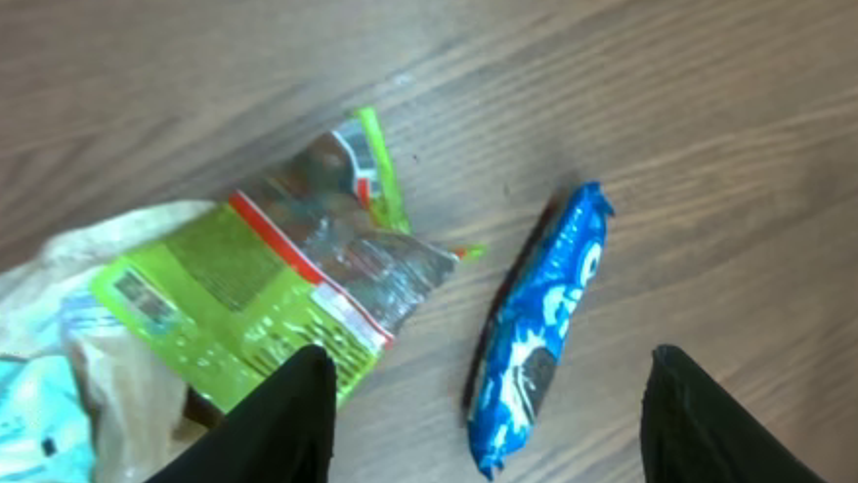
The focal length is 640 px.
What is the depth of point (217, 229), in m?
0.34
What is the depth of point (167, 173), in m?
0.38
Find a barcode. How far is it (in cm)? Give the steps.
Pixel: (141, 298)
Opposite edges: (121, 276), (167, 321)
Size in pixels = √((167 − 121)² + (321 − 276)²) = 64 px
True size ≈ 3.4 cm
Depth = focal length × true size ÷ size in pixels = 640 × 3.4 ÷ 64 = 34.0 cm
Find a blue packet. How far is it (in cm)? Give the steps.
Pixel: (528, 327)
Opposite edges: (476, 462), (588, 184)
Size in pixels = √((588 − 476)² + (462 − 184)²) = 300 px
True size ≈ 18.5 cm
Depth = focal length × true size ÷ size in pixels = 640 × 18.5 ÷ 300 = 39.5 cm
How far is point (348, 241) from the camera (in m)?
0.35
